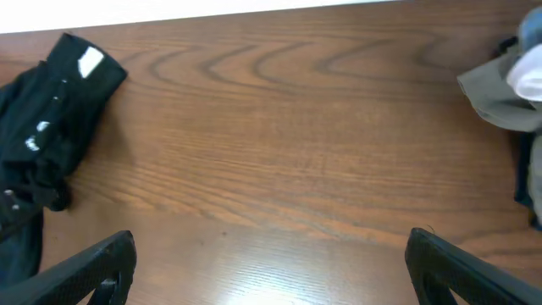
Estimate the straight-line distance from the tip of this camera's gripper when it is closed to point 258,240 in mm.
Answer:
306

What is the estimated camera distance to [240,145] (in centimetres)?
42.5

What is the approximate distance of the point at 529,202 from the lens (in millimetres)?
306

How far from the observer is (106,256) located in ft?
0.258

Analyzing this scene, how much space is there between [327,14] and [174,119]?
0.990 ft

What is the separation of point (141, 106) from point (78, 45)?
0.225 meters

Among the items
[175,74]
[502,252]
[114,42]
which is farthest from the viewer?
[114,42]

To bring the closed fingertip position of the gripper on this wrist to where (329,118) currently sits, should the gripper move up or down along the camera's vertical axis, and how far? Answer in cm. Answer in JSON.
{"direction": "up", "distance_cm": 8.2}

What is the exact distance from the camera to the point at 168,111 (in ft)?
1.563

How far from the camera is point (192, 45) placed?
49.0 cm

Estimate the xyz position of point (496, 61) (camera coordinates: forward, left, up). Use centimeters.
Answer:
(29.9, -25.1, 9.9)

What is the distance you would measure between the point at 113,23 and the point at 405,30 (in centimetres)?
54.6

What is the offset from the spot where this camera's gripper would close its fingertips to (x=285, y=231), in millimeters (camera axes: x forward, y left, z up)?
(285, -24, -76)

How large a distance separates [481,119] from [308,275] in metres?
0.295

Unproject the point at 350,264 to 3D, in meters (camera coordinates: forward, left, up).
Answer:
(0.349, -0.104, -0.144)

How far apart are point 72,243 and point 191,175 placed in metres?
0.256

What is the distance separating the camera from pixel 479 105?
0.306 m

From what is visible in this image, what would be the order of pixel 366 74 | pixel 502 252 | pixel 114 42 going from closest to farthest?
1. pixel 502 252
2. pixel 366 74
3. pixel 114 42

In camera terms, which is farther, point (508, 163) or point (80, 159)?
point (80, 159)

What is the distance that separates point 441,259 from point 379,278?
0.989 feet

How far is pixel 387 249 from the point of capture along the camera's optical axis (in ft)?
1.116

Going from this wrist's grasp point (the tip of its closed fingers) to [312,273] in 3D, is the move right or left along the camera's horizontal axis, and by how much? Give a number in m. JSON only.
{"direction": "right", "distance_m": 0.057}

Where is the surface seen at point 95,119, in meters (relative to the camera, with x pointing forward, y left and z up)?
(0.512, 0.325, 0.061)

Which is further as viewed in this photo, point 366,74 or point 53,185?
point 53,185

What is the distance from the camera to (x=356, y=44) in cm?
40.6

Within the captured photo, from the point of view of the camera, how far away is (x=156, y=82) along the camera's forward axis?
1.629 feet

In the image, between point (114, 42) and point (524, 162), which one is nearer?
point (524, 162)
